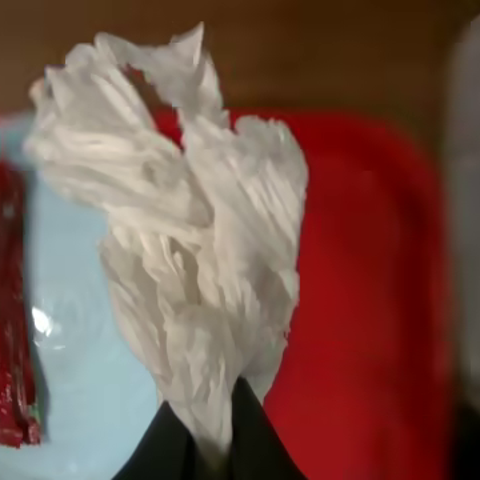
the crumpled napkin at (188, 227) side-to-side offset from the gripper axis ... 0.5 centimetres left
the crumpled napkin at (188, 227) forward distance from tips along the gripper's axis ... 2.3 centimetres
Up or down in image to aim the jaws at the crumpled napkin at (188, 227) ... Up
